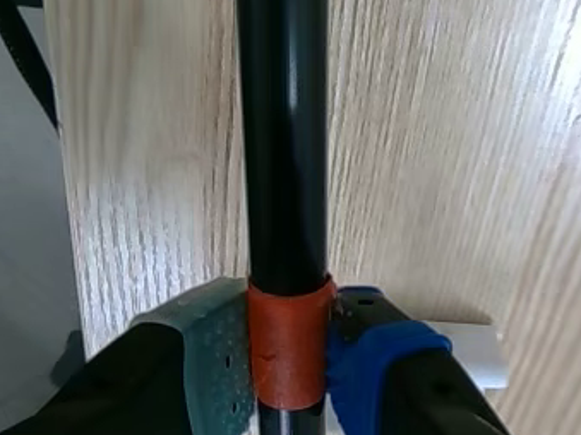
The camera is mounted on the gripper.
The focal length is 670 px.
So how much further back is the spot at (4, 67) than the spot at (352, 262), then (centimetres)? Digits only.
75.4

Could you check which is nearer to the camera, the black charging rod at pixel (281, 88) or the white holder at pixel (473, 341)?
black charging rod

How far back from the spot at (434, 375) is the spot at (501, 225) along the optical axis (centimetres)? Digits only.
8.4

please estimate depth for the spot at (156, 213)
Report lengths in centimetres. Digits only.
17.6

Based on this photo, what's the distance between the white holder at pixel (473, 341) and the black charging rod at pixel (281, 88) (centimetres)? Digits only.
11.0

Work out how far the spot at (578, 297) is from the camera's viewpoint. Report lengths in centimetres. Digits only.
18.1

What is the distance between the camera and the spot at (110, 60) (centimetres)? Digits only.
15.8

